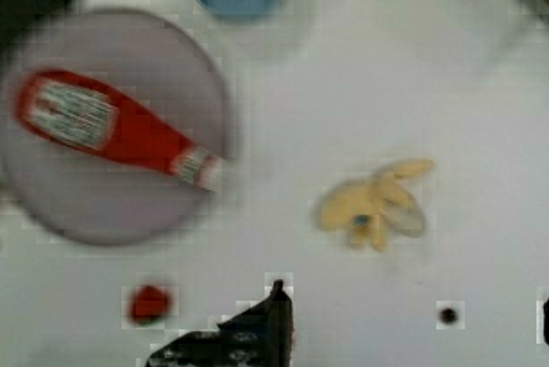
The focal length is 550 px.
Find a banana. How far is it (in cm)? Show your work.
Location: (372, 210)
Endpoints: (367, 176), (390, 232)
Size in pixels = √((390 - 367)² + (232 - 176)²) = 61 px
True size ≈ 6.7 cm
Distance = focal length × true size / size in pixels = 550 × 6.7 / 61 = 60.4 cm
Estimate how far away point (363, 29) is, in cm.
60.7
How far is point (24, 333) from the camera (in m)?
0.588
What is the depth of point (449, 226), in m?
0.605
